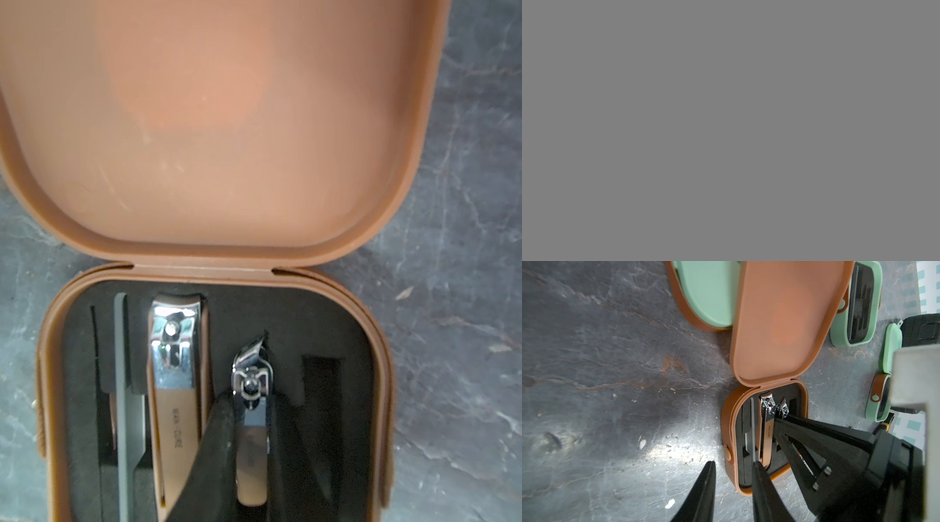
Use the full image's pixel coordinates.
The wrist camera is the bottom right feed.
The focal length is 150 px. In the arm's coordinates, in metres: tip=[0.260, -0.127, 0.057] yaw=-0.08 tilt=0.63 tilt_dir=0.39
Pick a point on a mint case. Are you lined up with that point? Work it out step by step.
Mint case: at (707, 295)
Going straight down, the gripper lands at: (705, 438)
Offset right in the picture ≈ -0.006 m
Offset up in the picture ≈ 0.102 m
Picture right, in the arm's axes = (cos(yaw), sin(yaw)) = (cos(-0.08), sin(-0.08)) = (0.997, -0.080)
Picture up, in the arm's axes = (-sin(yaw), cos(yaw)) = (0.080, 0.997)
Move = offset right × picture right + offset up × picture up = -0.006 × (0.997, -0.080) + 0.102 × (0.080, 0.997) = (0.002, 0.102) m
Target = tip + move = (0.260, -0.127) + (0.002, 0.102) = (0.262, -0.025) m
Length of the move = √(0.002² + 0.102²) = 0.102 m
Lined up (within 0.02 m)? 0.102 ≥ 0.02, so no
